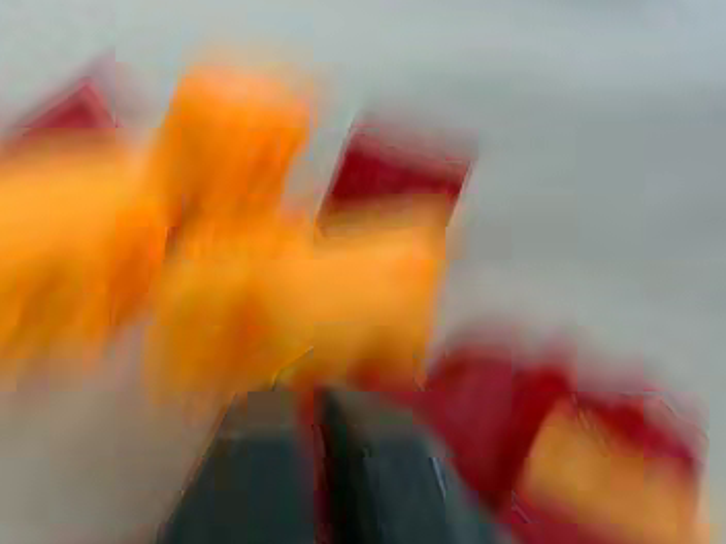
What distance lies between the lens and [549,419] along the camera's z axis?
5.84 inches

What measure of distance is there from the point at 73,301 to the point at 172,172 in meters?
0.033

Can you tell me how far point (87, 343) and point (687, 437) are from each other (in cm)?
11.4

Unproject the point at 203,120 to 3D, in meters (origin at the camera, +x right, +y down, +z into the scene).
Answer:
(-0.034, -0.032, 0.173)

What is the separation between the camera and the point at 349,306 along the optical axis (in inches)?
6.04

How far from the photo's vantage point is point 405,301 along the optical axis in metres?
0.157

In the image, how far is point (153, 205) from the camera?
15.5 centimetres

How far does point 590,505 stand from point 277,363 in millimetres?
59

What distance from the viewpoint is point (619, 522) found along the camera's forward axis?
0.135 meters

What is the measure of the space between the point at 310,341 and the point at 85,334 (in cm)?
4.5

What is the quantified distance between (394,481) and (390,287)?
87 millimetres

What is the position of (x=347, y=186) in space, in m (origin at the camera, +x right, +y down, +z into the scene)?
(-0.004, -0.020, 0.199)

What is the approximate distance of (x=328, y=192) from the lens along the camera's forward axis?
20.0 cm

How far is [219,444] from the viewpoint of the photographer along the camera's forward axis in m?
0.073

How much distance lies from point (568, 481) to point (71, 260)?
9.6 centimetres

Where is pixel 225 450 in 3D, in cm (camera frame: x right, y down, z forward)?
(-1.2, 1.6, 7.2)

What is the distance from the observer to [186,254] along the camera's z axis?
0.157 metres

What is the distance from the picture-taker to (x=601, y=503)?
0.136m
